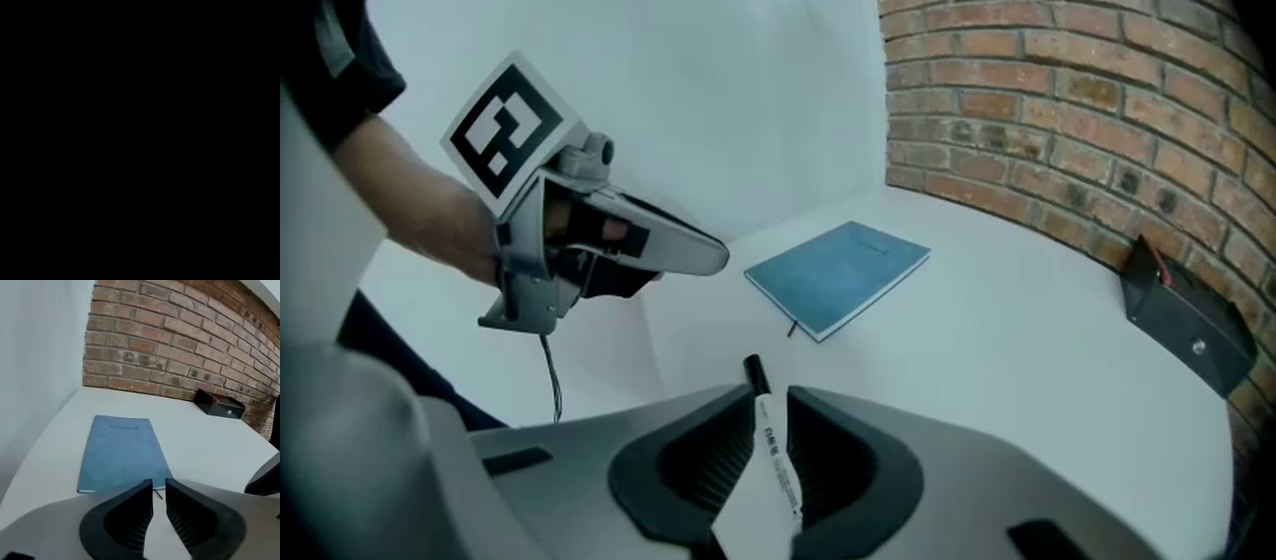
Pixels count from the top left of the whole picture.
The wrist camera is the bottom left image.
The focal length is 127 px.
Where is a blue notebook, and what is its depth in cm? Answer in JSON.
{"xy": [121, 451], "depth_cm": 23.1}
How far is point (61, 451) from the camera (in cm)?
19.9
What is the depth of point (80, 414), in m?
0.319
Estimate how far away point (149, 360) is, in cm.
52.1
